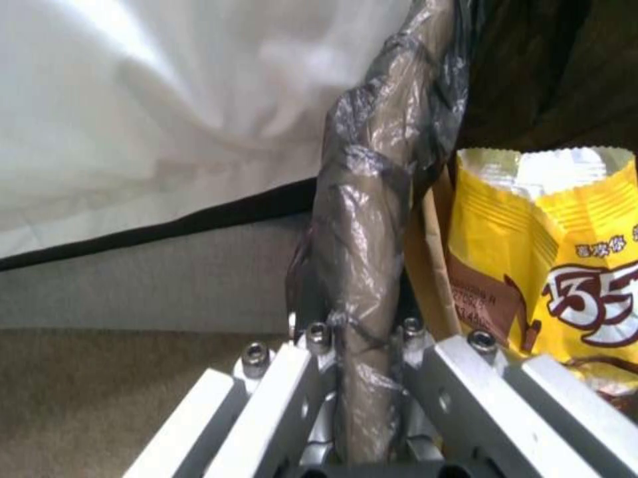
the spot at pixel (x=19, y=354) observed depth: 376 millimeters.
nearer item, the spot at pixel (x=143, y=211) vs the spot at pixel (x=242, y=259): The spot at pixel (x=143, y=211).
the spot at pixel (x=306, y=79) vs the spot at pixel (x=200, y=250) closest: The spot at pixel (x=306, y=79).
